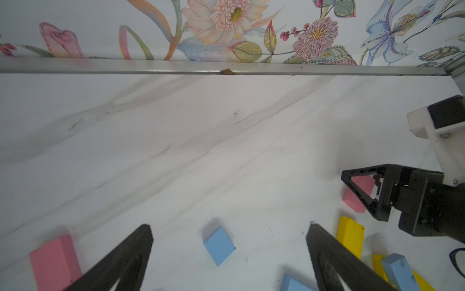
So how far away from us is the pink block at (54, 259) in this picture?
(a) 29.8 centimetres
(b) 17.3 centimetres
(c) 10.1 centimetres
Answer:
(b) 17.3 centimetres
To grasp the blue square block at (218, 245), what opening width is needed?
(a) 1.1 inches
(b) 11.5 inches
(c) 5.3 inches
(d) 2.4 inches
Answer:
(a) 1.1 inches
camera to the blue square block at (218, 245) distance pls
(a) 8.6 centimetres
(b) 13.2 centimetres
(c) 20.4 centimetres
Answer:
(c) 20.4 centimetres
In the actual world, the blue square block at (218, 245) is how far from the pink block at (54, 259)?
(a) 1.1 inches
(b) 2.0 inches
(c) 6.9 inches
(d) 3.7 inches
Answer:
(c) 6.9 inches
